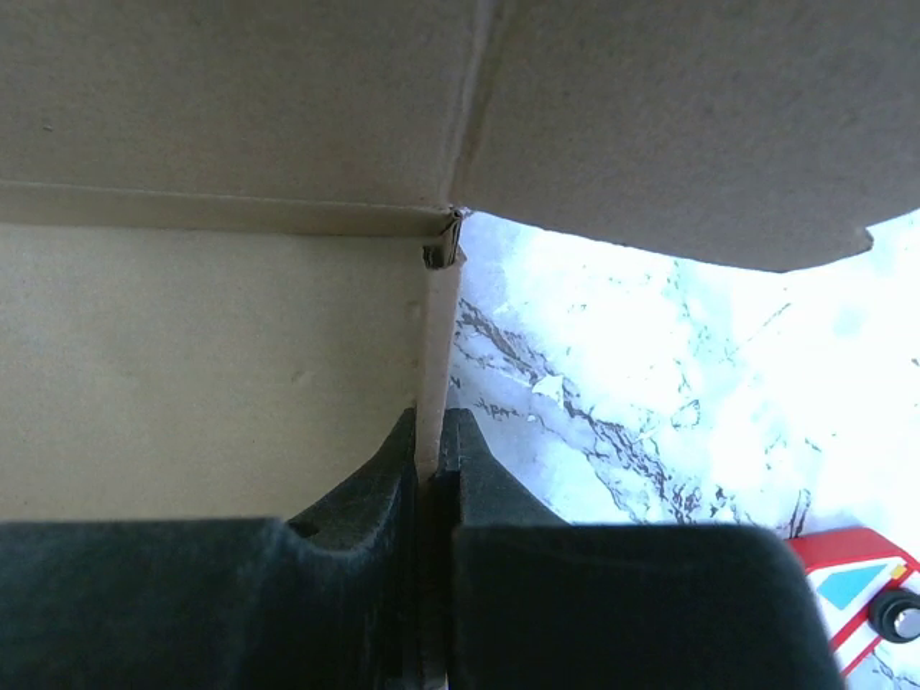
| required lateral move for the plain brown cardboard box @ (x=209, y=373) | Left. |
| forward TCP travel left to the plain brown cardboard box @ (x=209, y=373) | 0.007m. |
